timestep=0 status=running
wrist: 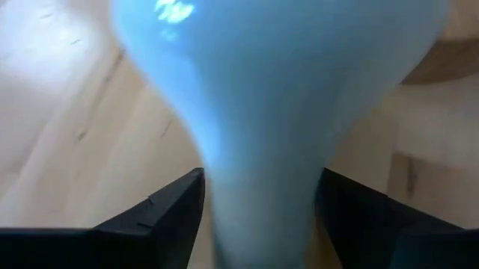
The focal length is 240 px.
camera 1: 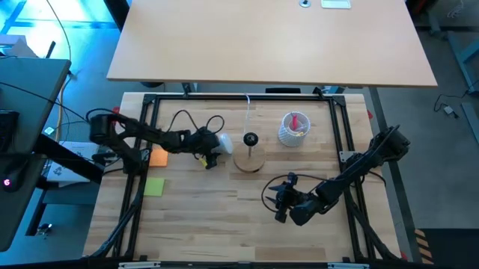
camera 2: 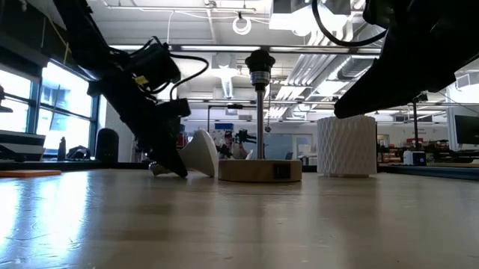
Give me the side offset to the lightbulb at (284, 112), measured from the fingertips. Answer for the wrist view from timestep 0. Maybe 1.1 centimetres to the right.
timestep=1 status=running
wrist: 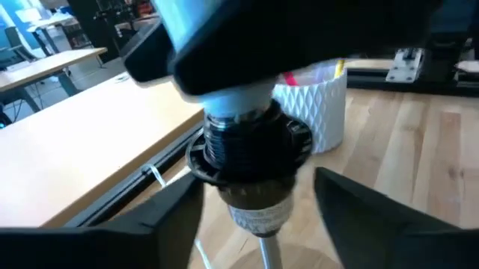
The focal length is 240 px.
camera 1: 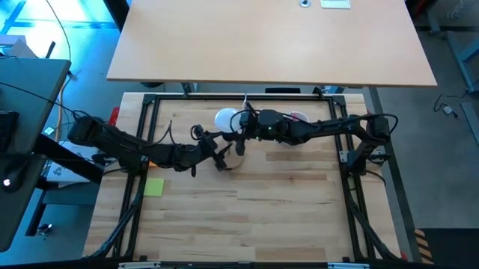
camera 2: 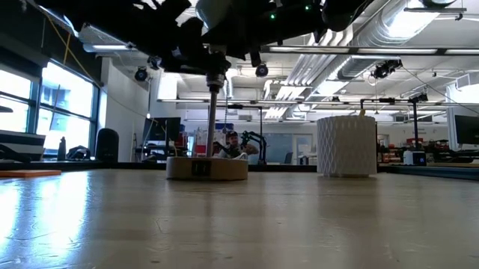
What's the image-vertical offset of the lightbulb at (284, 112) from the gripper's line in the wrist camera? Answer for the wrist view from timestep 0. Jog 2.6 centimetres up.
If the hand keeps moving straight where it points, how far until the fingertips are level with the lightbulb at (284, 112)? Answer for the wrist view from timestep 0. Approximately 1.8 centimetres.
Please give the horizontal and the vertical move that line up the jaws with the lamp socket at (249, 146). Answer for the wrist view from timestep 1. Roughly 0.7 centimetres to the left and 2.1 centimetres up.
